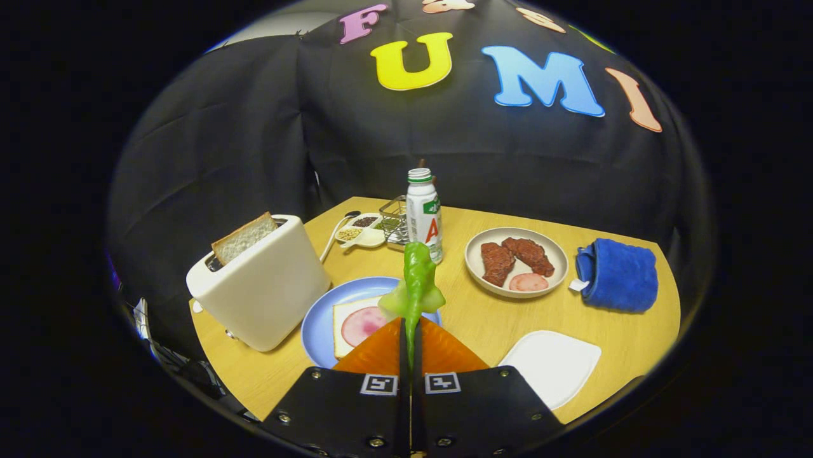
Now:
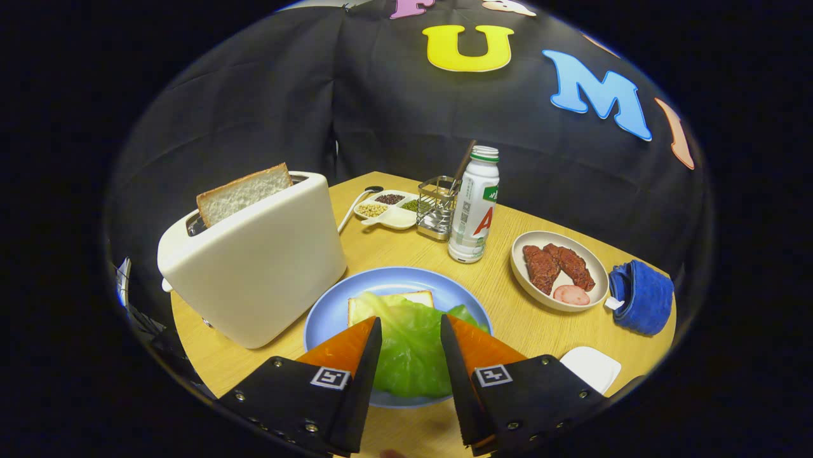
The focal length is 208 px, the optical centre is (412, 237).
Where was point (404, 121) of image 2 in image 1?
[368, 146]
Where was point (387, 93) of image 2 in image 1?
[349, 122]
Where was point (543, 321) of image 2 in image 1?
[499, 310]
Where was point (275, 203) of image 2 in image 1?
[267, 242]
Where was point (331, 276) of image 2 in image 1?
[319, 290]
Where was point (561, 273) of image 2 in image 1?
[518, 263]
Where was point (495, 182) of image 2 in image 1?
[431, 197]
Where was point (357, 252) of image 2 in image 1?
[339, 270]
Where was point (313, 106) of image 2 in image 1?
[287, 142]
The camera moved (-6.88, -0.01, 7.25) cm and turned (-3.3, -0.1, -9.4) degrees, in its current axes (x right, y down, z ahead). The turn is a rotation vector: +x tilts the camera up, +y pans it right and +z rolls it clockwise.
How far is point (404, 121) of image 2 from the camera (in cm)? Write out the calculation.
Same point in image 1: (368, 146)
Lens distortion: too large to triangulate
Depth by eye ~ 60.7 cm
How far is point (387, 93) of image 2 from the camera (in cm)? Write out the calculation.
Same point in image 1: (349, 122)
Lens distortion: too large to triangulate
Depth by eye ~ 56.5 cm
